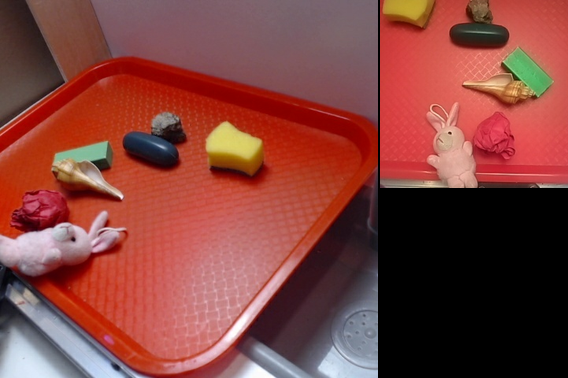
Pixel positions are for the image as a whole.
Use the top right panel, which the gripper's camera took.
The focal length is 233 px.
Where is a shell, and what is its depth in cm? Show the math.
Position in the image: (500, 89)
Edge pixels: (496, 97), (505, 73)
Size in the image = √((505 - 496)² + (97 - 73)²) = 26 px
Actual size ≈ 3.2 cm
Distance = focal length × actual size / size in the image = 233 × 3.2 / 26 = 28.7 cm
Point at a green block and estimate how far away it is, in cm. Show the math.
Position in the image: (527, 71)
Edge pixels: (509, 55), (546, 90)
Size in the image = √((546 - 509)² + (90 - 55)²) = 51 px
Actual size ≈ 6.1 cm
Distance = focal length × actual size / size in the image = 233 × 6.1 / 51 = 27.9 cm
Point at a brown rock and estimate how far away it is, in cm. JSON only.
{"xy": [480, 8], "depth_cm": 27.6}
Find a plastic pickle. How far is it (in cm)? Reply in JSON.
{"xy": [479, 35], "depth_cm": 28.3}
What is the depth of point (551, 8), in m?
0.30
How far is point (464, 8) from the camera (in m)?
0.30
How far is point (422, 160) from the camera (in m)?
0.29
